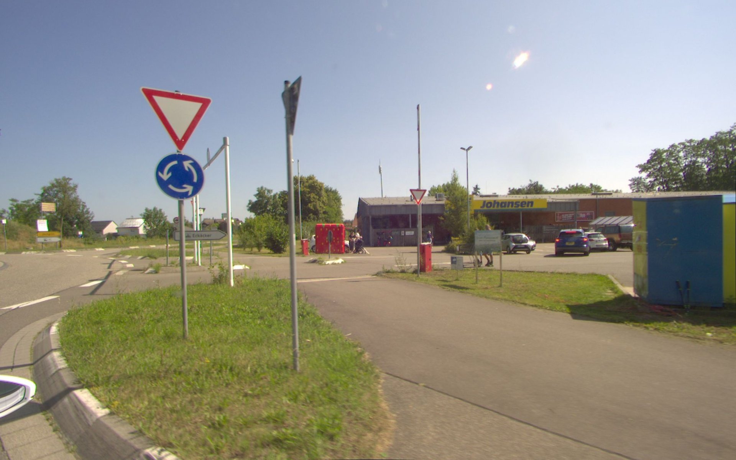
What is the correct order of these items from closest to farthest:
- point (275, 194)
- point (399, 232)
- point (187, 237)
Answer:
1. point (187, 237)
2. point (399, 232)
3. point (275, 194)

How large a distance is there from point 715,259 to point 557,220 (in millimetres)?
46038

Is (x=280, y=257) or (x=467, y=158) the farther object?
(x=467, y=158)

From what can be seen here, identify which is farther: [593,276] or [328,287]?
[593,276]

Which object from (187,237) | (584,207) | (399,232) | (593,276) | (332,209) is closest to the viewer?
(593,276)

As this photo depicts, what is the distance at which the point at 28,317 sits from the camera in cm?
687

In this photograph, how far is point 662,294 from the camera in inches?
288

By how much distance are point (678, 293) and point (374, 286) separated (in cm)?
690

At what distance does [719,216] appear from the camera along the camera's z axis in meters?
6.93

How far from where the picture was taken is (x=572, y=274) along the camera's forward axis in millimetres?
12369

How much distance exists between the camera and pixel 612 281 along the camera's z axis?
10572mm

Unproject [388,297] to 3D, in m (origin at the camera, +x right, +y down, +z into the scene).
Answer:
(0.49, 1.40, 9.04)

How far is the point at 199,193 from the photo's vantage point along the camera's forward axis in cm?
503

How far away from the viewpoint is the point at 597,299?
8.75 m

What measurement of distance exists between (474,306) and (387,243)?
3308 cm

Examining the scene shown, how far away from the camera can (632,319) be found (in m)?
6.78

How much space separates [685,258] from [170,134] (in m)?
9.02

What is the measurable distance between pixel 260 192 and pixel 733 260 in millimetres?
61203

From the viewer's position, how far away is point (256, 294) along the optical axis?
8.90 m

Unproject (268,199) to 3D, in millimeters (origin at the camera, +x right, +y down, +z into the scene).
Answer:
(-16662, -5944, 62530)

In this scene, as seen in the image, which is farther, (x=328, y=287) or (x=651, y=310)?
(x=328, y=287)

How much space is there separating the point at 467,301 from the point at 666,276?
12.4 ft

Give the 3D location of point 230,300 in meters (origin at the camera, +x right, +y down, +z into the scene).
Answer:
(-3.01, 1.33, 8.20)
